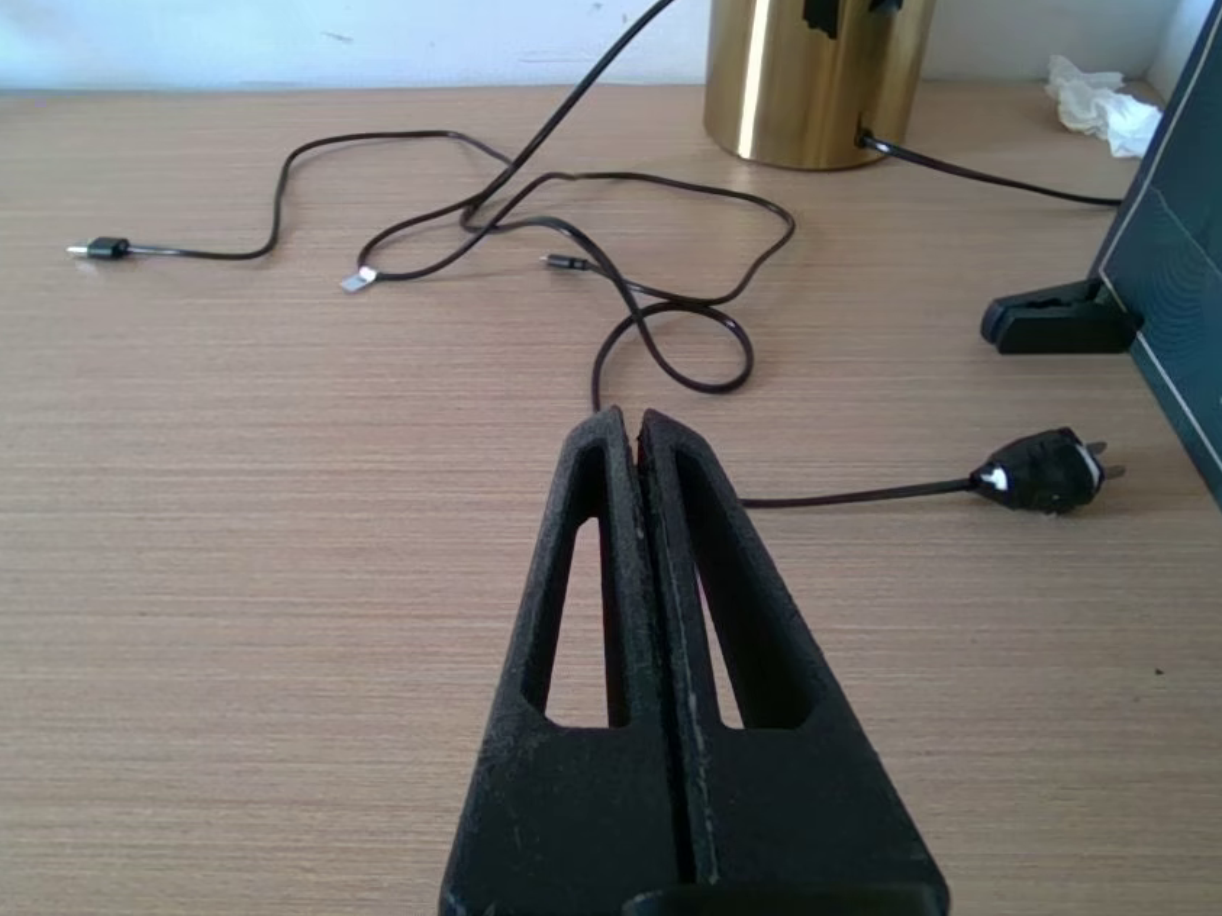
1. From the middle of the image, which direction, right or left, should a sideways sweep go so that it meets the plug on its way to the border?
right
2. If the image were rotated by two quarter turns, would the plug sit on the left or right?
left
